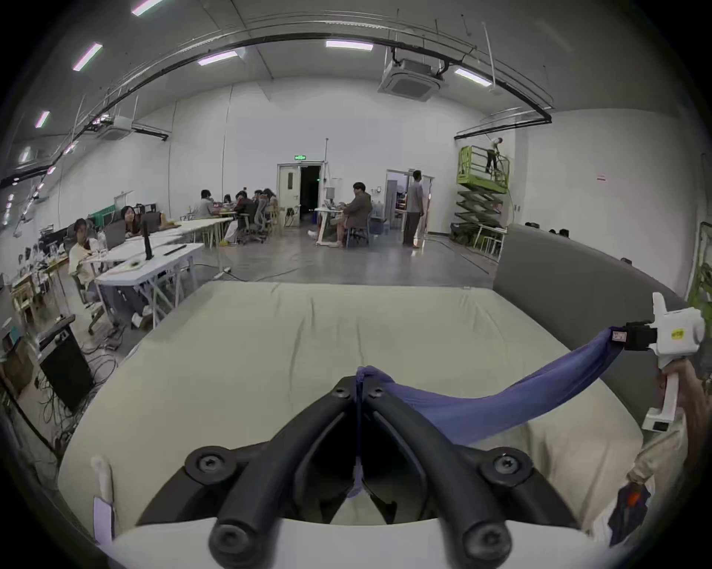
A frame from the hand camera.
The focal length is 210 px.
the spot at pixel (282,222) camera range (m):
6.2
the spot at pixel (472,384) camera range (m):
0.6
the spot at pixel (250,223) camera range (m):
4.0
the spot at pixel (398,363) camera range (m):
0.7
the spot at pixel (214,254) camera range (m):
3.4
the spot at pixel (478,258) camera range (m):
4.5
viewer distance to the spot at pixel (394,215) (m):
7.0
